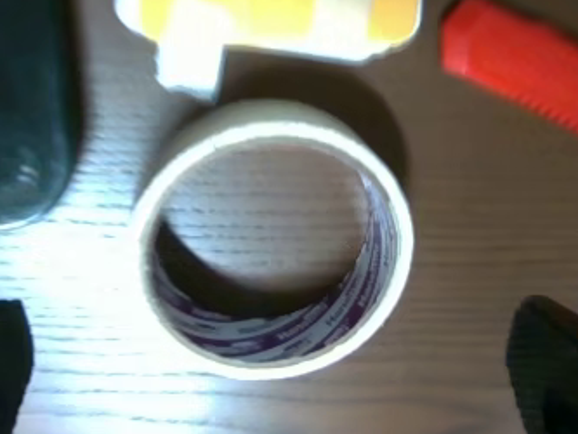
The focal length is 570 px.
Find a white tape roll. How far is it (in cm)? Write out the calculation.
Location: (264, 348)
Edges: (252, 103), (293, 376)
Size in the image = √((293 - 252)² + (376 - 103)²) = 276 px
Physical size ≈ 9.1 cm
Depth = focal length · physical size / size in the image = 570 · 9.1 / 276 = 18.8 cm
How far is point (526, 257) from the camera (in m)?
0.22
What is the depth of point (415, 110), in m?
0.19
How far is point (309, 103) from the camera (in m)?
0.19
